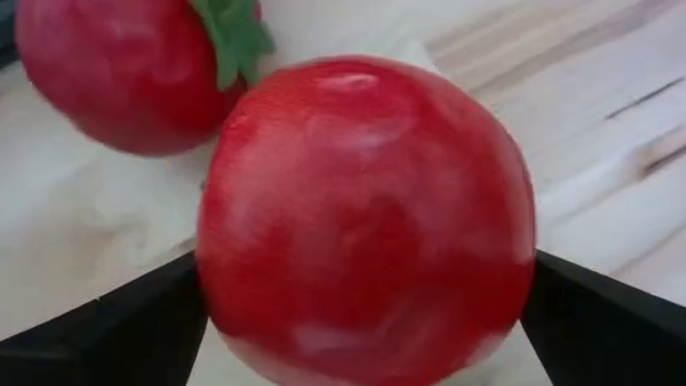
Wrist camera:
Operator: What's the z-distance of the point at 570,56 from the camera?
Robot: Roughly 15.3 cm
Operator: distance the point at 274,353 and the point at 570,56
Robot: Roughly 14.4 cm
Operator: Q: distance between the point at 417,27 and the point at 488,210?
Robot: Roughly 10.0 cm
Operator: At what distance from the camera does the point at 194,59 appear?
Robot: Roughly 10.9 cm
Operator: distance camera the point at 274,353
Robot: Roughly 8.3 cm
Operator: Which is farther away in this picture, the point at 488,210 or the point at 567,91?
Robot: The point at 567,91
